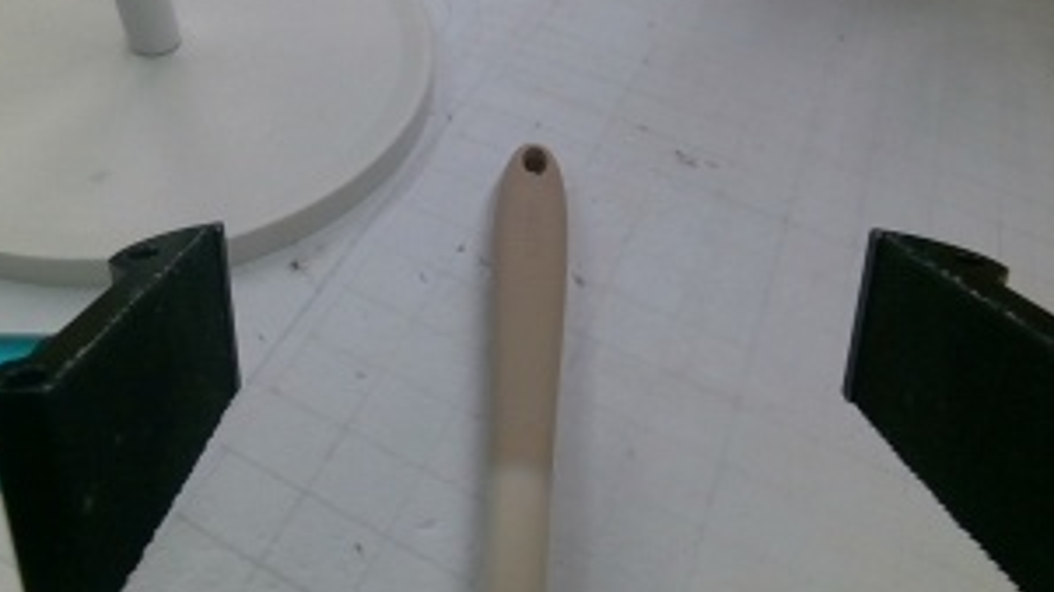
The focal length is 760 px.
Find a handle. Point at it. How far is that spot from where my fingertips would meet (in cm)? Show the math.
Where the fingertips would meet: at (530, 278), depth: about 11.4 cm
Handle: at (530, 281), depth: about 22.2 cm
Ahead = object depth - fingertip depth = 22.2 - 11.4 = 10.8 cm
Right of the fingertips: about 0.9 cm
Down from the fingertips: about 0.8 cm
Straight-line distance = sqrt(ahead^2 + right^2 + down^2) = sqrt(10.8^2 + 0.9^2 + 0.8^2) = 10.9 cm
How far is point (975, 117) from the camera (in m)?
0.316
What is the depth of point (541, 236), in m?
0.233
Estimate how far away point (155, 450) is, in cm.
7.9
